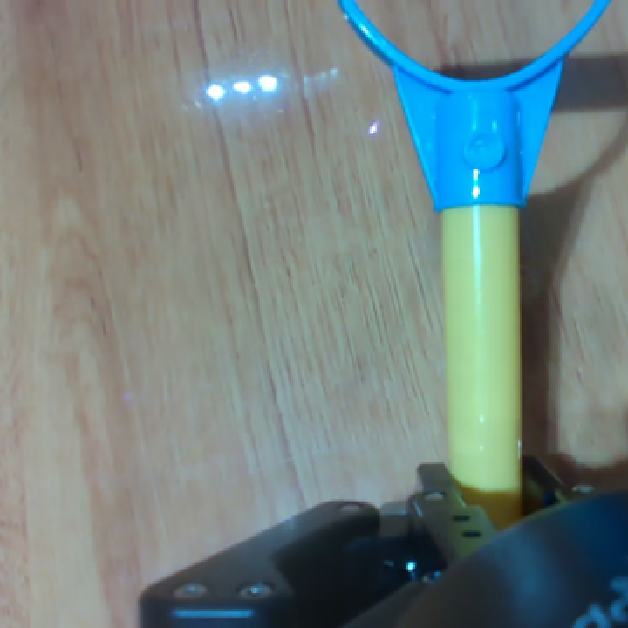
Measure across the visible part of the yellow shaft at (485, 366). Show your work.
Real span ≈ 1.6 cm
Endpoints: (447, 368), (521, 366)
Span in pixels = √((521 - 447)² + (368 - 366)²) = 74 px
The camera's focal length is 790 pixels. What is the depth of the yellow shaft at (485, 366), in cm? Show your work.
Distance from the camera = focal length × real span / span in pixels = 790 × 1.6 / 74 = 17.1 cm
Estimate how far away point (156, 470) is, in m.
0.295
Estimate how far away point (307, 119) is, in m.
0.325
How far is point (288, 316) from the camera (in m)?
0.304
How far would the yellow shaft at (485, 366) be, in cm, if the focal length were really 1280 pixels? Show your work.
Distance from the camera = focal length × real span / span in pixels = 1280 × 1.6 / 74 = 27.7 cm
